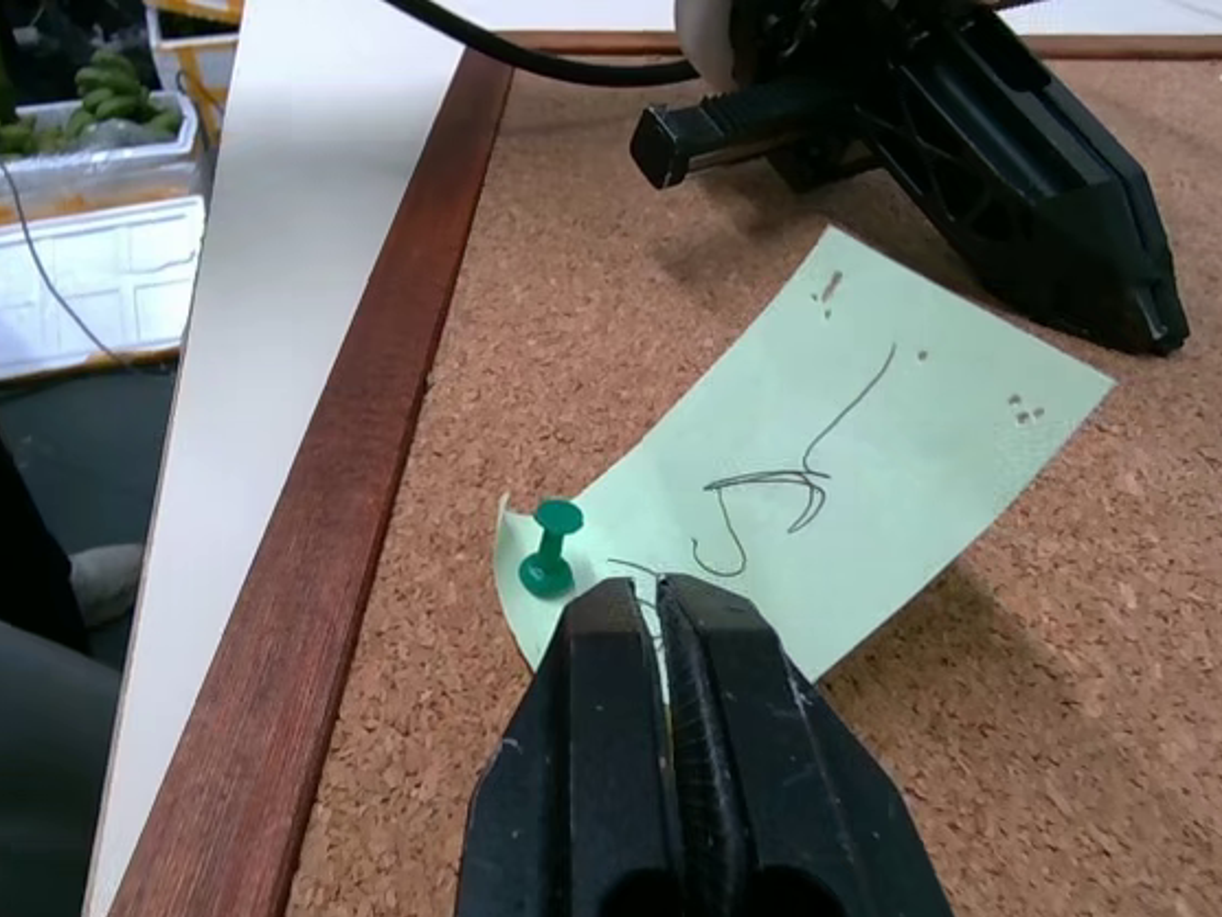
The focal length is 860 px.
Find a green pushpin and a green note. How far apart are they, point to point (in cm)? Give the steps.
Green pushpin: at (551, 547), depth ~ 11.7 cm
Green note: at (815, 470), depth ~ 12.3 cm
Gap in the image plane ~ 3.9 cm
Depth gap = 12.3 - 11.7 = 0.6 cm
Straight-line distance = sqrt(gap in the image plane**2 + depth gap**2) = sqrt(3.9**2 + 0.6**2) = 3.9 cm
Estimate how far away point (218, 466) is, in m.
0.16
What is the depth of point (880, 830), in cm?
6.3
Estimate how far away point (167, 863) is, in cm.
9.4
